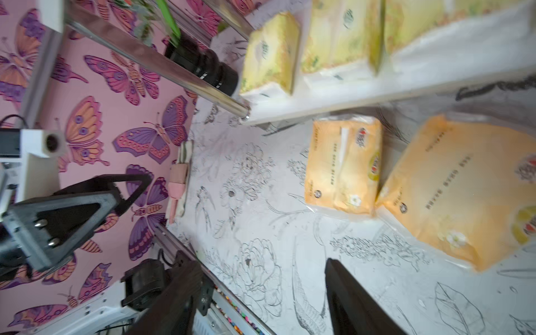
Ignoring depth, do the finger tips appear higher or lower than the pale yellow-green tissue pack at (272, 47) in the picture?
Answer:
lower
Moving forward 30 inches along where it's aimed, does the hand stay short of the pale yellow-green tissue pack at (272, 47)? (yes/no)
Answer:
no
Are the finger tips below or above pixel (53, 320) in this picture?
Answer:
above
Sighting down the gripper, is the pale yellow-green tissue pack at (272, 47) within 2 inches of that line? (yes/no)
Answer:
no
